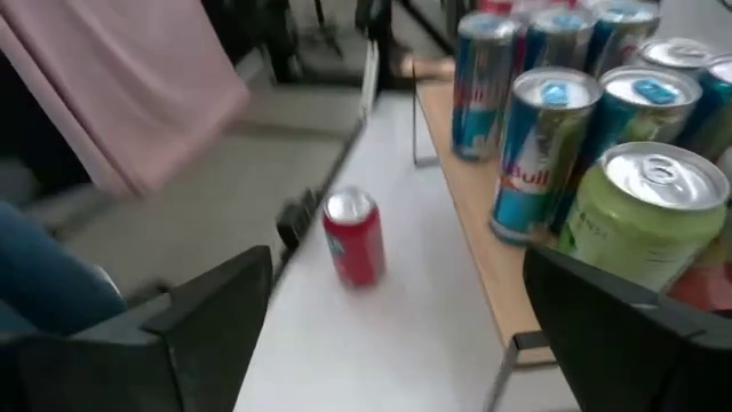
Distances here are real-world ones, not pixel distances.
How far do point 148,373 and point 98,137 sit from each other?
2.297 m

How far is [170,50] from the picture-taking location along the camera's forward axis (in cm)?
217.3

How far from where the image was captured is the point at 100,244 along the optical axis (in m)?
1.743

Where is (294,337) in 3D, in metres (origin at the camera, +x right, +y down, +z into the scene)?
(-0.082, 0.155, 0.430)

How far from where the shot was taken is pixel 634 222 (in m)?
0.186

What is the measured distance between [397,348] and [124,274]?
1.603m

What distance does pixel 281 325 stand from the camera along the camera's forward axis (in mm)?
442

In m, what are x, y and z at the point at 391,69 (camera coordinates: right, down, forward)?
(0.059, -0.293, 0.801)

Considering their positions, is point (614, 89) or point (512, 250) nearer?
point (614, 89)

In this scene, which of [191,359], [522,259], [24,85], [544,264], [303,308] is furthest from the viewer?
[24,85]

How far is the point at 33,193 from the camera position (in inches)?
81.63

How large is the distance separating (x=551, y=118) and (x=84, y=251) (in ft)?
6.848

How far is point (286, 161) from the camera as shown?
6.402ft

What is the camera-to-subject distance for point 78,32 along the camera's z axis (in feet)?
5.838

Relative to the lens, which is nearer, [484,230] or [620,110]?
[620,110]

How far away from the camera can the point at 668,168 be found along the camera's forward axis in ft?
0.624

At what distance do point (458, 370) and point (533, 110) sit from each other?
282mm
